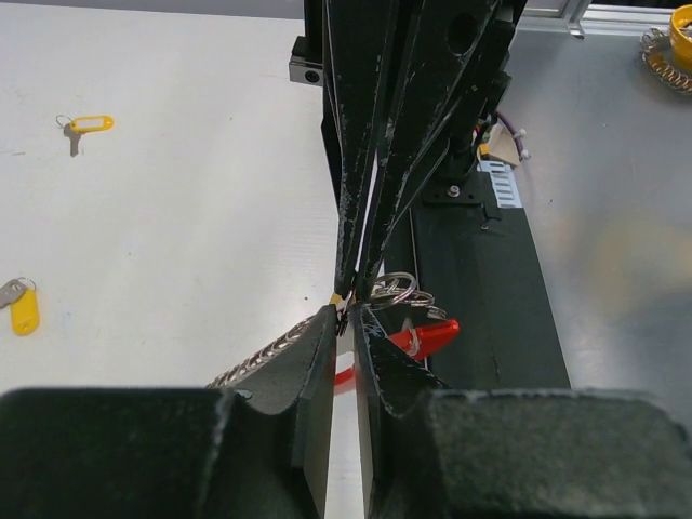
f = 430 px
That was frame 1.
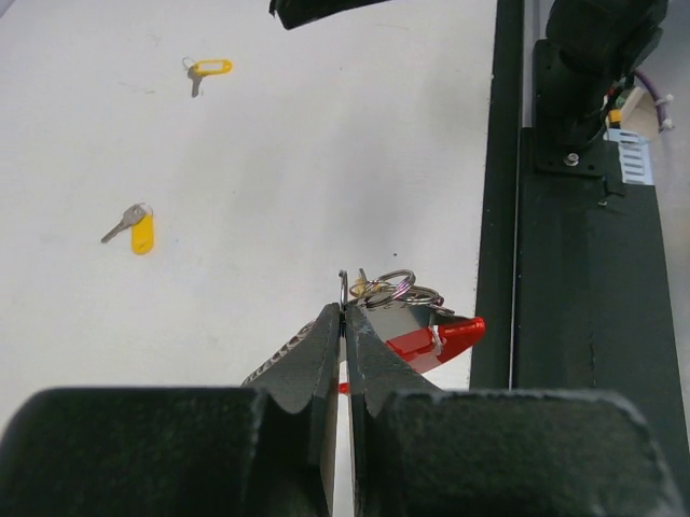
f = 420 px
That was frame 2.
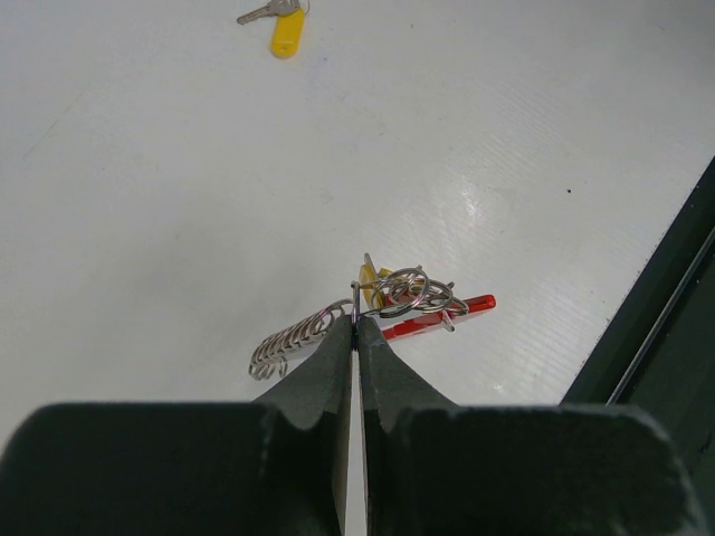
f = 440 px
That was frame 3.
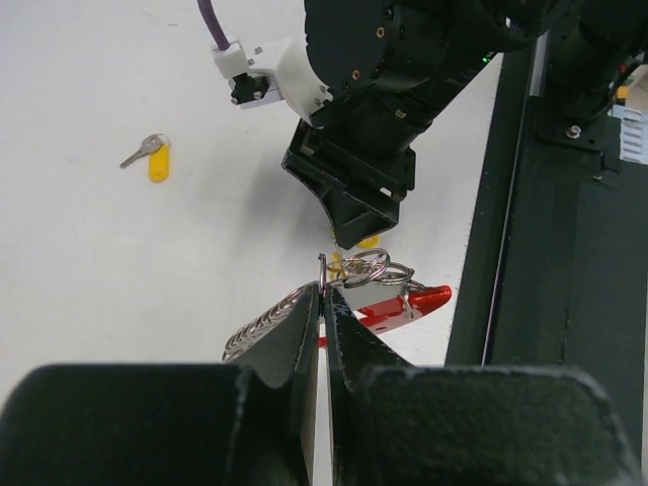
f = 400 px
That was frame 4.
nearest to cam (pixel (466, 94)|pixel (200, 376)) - Pixel (200, 376).
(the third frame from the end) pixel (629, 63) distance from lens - 36.2 cm.
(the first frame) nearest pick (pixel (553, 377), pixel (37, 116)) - Pixel (553, 377).
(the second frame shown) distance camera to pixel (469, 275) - 39.5 cm.
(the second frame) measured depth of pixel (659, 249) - 38.9 cm.
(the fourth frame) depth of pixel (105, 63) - 48.7 cm.
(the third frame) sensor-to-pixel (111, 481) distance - 3.1 cm.
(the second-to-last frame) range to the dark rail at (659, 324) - 32.6 cm.
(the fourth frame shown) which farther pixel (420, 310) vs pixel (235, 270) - Pixel (235, 270).
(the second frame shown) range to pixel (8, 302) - 41.1 cm.
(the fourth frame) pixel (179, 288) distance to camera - 38.5 cm.
